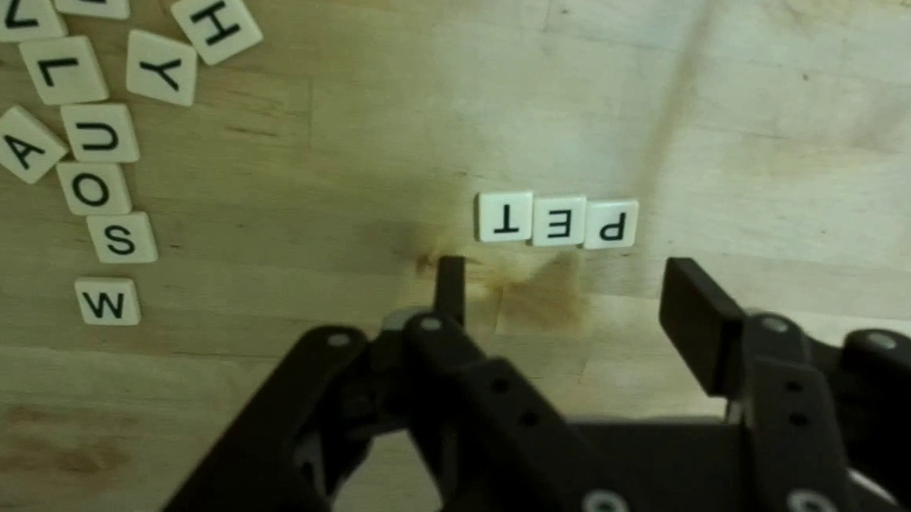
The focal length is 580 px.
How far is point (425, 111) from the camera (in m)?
0.185
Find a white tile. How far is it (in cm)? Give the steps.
Location: (213, 16)
Edge pixels: (189, 39), (245, 5)
Span in the image = sqrt((245 - 189)^2 + (39 - 5)^2) = 66 px
Real span: about 1.9 cm
Distance = focal length * real span / span in the image = 580 * 1.9 / 66 = 16.7 cm
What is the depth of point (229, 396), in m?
0.239
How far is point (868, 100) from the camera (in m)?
0.192
